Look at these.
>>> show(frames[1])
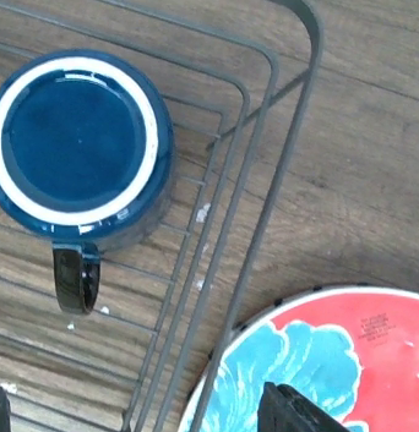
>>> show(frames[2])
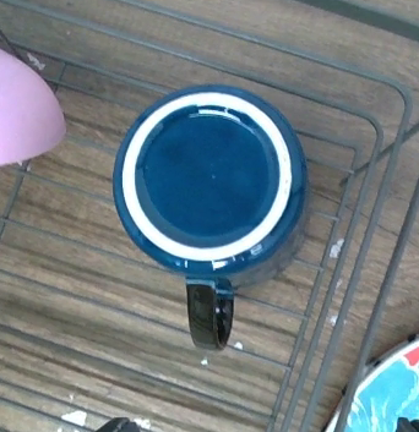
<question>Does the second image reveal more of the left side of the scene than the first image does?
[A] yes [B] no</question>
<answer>A</answer>
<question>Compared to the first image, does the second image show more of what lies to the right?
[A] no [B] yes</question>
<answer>A</answer>
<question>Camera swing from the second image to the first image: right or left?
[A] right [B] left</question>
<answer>A</answer>
